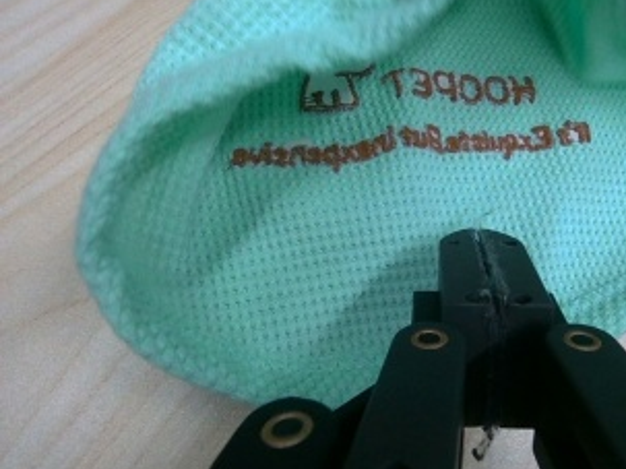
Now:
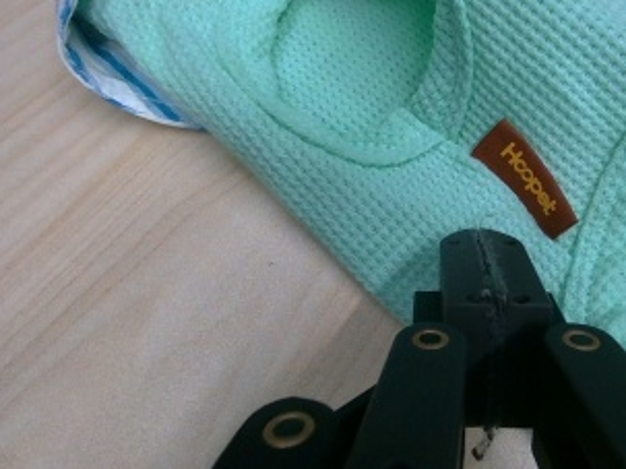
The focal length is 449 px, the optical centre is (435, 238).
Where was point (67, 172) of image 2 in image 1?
[58, 26]
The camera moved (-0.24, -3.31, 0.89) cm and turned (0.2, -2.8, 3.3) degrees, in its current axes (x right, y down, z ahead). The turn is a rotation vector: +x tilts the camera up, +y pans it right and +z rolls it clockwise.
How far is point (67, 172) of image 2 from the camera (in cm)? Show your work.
In image 1: (58, 26)
Lens distortion: small
With the camera's turn undone = (58, 26) rotated by (-0.2, 2.8, -3.3) degrees = (84, 57)
Shift in y = 57 - 172 = -115 px
Pixels from centre = 57 - 238 = -181 px
Depth = (focal length * move down - pixels from centre * move ahead) / shift = (449 * (-3.31) - (-181) * 0.89) / (-115) = (-1486.19 - (-161.09)) / (-115) = -1325.1 / (-115) = 11.5 cm
